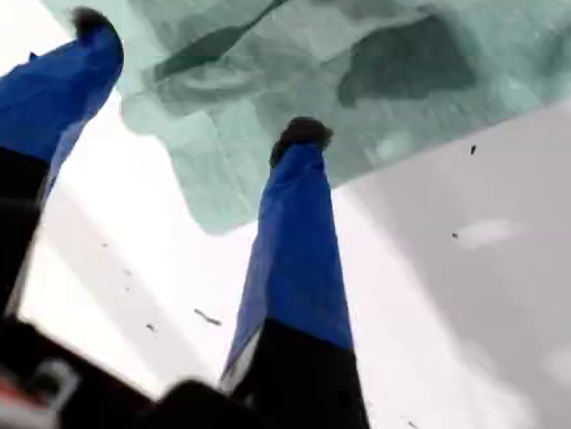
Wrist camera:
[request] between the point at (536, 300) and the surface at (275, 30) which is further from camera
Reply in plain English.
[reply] As for the point at (536, 300) and the surface at (275, 30), the farther away is the point at (536, 300).
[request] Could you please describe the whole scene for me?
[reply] A gripper with blue-covered fingers and dark tips reaches over a bright white surface. A pale green, wrinkled sheet that looks like cloth lies beneath the fingertips, with dark shadows across it. A few small dark specks are scattered on the white surface.
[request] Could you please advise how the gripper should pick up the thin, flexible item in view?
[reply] Pinch a fold or edge gently.
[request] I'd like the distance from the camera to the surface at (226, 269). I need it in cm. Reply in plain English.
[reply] The depth of the surface at (226, 269) is 23.2 centimetres.
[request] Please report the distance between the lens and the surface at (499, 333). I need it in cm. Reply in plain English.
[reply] From the viewpoint of this photo, the surface at (499, 333) is 20.5 centimetres away.
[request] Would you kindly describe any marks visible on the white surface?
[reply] The white surface has a few small, dark specks scattered across it.
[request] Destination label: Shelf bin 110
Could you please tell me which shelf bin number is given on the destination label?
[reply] Shelf bin 110
